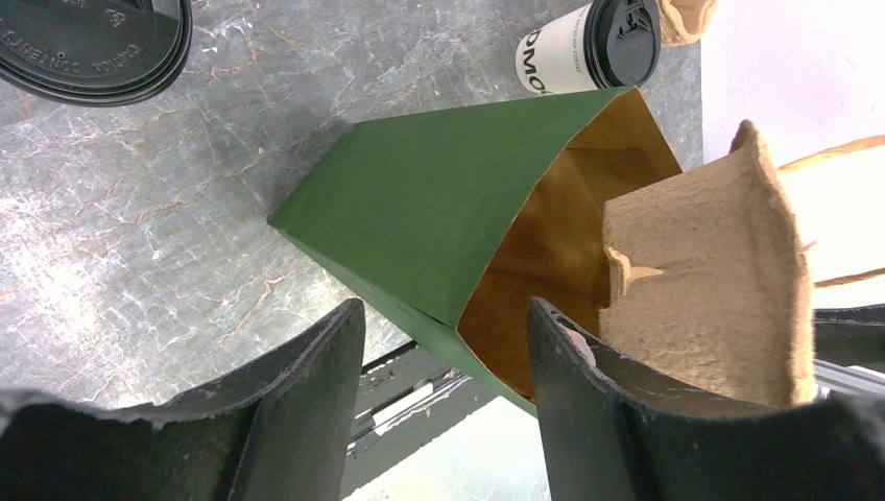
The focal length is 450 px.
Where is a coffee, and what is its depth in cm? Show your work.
Location: (584, 47)
Opposite edges: (516, 53), (660, 38)
Span in the image = sqrt((660 - 516)^2 + (53 - 38)^2) = 145 px
Real span: about 13.3 cm
Distance = focal length * real span / span in the image = 450 * 13.3 / 145 = 41.3 cm
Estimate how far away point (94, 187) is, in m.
0.293
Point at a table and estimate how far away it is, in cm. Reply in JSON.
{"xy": [157, 209], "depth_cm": 31.4}
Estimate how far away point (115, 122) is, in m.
0.293
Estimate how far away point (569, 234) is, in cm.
29.6
